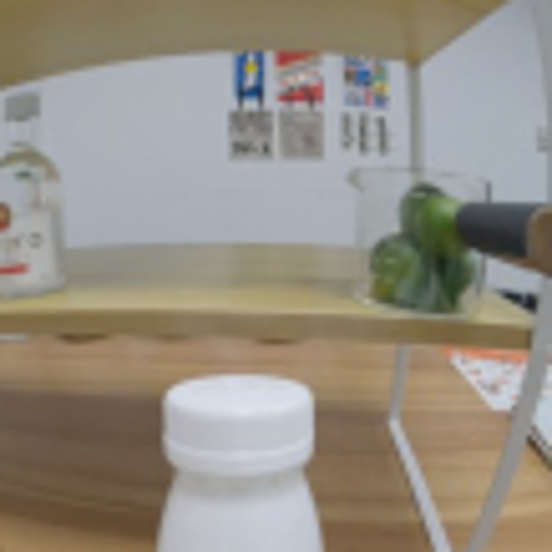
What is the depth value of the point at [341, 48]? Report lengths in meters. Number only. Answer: 0.306
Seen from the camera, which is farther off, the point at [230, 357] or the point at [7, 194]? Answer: point at [230, 357]
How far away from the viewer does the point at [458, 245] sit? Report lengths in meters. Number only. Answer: 0.154
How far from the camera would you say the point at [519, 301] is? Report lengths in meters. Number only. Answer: 0.613
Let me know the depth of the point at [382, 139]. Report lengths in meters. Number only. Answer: 1.931
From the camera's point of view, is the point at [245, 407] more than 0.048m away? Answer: Yes
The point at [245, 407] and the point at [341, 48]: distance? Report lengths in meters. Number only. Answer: 0.307
